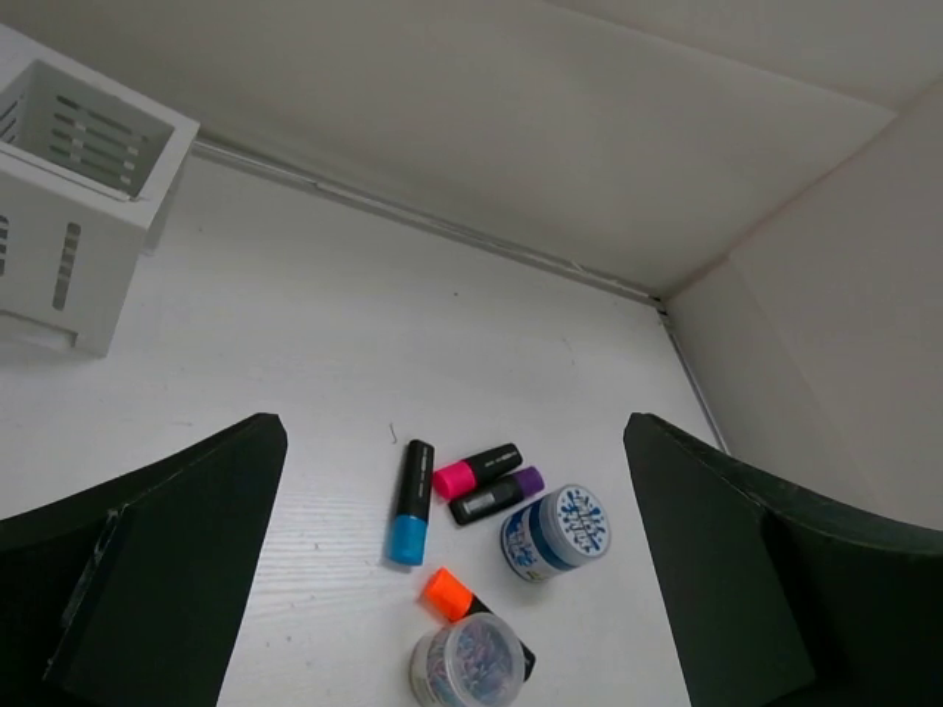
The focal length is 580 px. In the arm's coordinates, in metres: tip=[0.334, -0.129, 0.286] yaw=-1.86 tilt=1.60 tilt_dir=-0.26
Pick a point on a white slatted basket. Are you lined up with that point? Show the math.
White slatted basket: pixel (93, 153)
Where the gripper would land if it went straight down: (183, 658)
Offset right in the picture ~ -0.157 m
Offset up in the picture ~ 0.245 m
Picture right, in the arm's axes = (cos(yaw), sin(yaw)) = (cos(-1.86), sin(-1.86)) = (-0.285, -0.958)
Picture up, in the arm's axes = (-sin(yaw), cos(yaw)) = (0.958, -0.285)
Move = offset right * picture right + offset up * picture up = -0.157 * (-0.285, -0.958) + 0.245 * (0.958, -0.285) = (0.279, 0.081) m
Goal = tip + move = (0.334, -0.129) + (0.279, 0.081) = (0.613, -0.048) m
Distance to move = sqrt(0.279**2 + 0.081**2) = 0.291 m
Lined up (within 0.02 m)? 0.291 >= 0.02, so no
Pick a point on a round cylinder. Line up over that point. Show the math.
Round cylinder: pixel (557, 533)
Where the gripper would land if it went straight down: (183, 658)
Offset right in the picture ~ 0.231 m
Offset up in the picture ~ 0.110 m
Picture right, in the arm's axes = (cos(yaw), sin(yaw)) = (cos(-1.86), sin(-1.86)) = (-0.285, -0.958)
Picture up, in the arm's axes = (-sin(yaw), cos(yaw)) = (0.958, -0.285)
Move = offset right * picture right + offset up * picture up = 0.231 * (-0.285, -0.958) + 0.110 * (0.958, -0.285) = (0.040, -0.253) m
Goal = tip + move = (0.334, -0.129) + (0.040, -0.253) = (0.374, -0.382) m
Distance to move = sqrt(0.040**2 + (-0.253)**2) = 0.256 m
Lined up already (within 0.02 m)? 0.256 >= 0.02, so no
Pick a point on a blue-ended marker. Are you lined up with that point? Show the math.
Blue-ended marker: pixel (407, 544)
Where the gripper would land if it went straight down: (183, 658)
Offset right in the picture ~ 0.127 m
Offset up in the picture ~ 0.093 m
Picture right, in the arm's axes = (cos(yaw), sin(yaw)) = (cos(-1.86), sin(-1.86)) = (-0.285, -0.958)
Picture up, in the arm's axes = (-sin(yaw), cos(yaw)) = (0.958, -0.285)
Move = offset right * picture right + offset up * picture up = 0.127 * (-0.285, -0.958) + 0.093 * (0.958, -0.285) = (0.053, -0.148) m
Goal = tip + move = (0.334, -0.129) + (0.053, -0.148) = (0.387, -0.277) m
Distance to move = sqrt(0.053**2 + (-0.148)**2) = 0.157 m
Lined up (within 0.02 m)? 0.157 >= 0.02, so no
